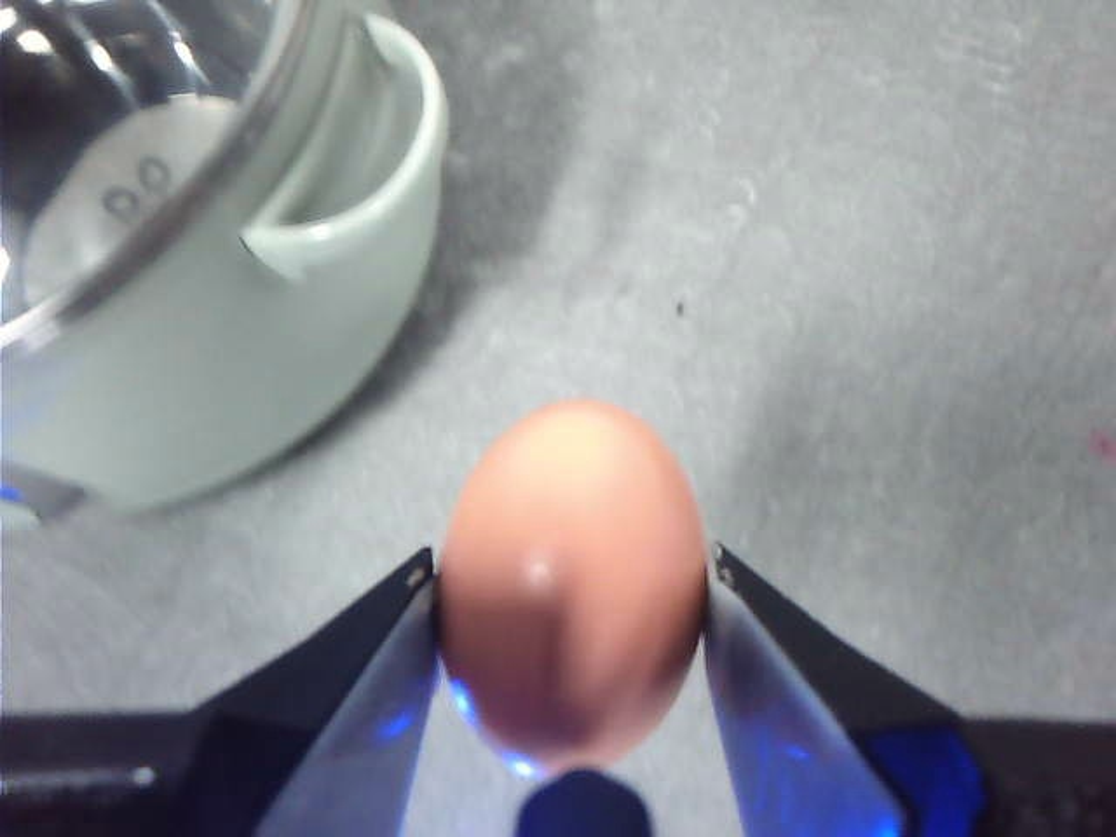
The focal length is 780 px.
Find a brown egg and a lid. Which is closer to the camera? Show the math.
Brown egg: pixel (571, 583), depth ≈ 10.5 cm
Lid: pixel (126, 95), depth ≈ 34.0 cm
Compare the depths: 10.5 < 34.0
Closer: brown egg
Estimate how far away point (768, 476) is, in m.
0.293
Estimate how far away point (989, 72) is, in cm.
32.8
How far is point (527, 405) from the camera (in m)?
0.311
